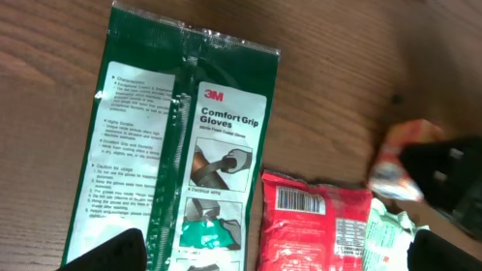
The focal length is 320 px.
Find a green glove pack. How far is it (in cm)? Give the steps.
Location: (186, 85)
Endpoints: (86, 146), (257, 179)
Apparent size = √((257 - 86)² + (179 - 146)²) = 174 px
True size ≈ 13.5 cm
Depth = focal length · true size / apparent size = 320 · 13.5 / 174 = 24.8 cm
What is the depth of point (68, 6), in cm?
24.0
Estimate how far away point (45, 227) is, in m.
0.22
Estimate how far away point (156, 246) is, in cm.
23.9
